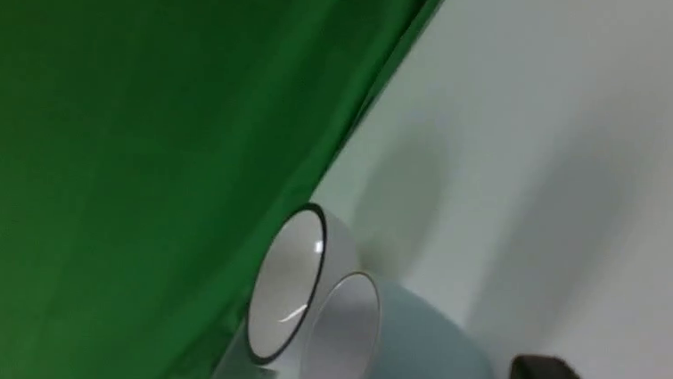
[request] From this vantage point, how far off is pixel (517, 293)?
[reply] 405 millimetres.
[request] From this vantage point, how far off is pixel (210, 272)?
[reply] 705 millimetres.
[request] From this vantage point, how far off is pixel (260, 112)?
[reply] 651 millimetres.
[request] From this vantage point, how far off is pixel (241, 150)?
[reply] 663 millimetres.
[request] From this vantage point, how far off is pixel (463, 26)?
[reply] 564 millimetres.
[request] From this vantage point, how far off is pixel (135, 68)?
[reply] 621 millimetres.
